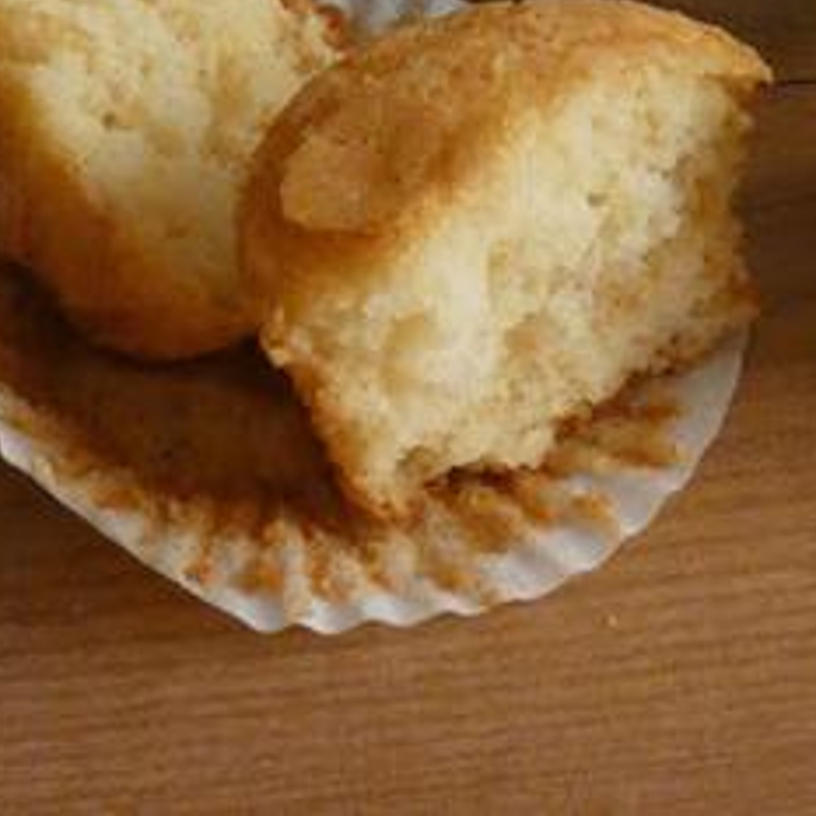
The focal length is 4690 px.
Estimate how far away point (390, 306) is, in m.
0.589
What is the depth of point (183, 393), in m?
0.618
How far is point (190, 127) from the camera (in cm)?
63.9
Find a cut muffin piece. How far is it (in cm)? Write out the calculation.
Pixel: (495, 229)
Edge pixels: (299, 383), (740, 47)
Size in the image = √((740 - 299)² + (383 - 47)²) = 554 px
True size ≈ 7.2 cm
Distance from the camera = focal length · true size / size in the image = 4690 · 7.2 / 554 = 61.0 cm
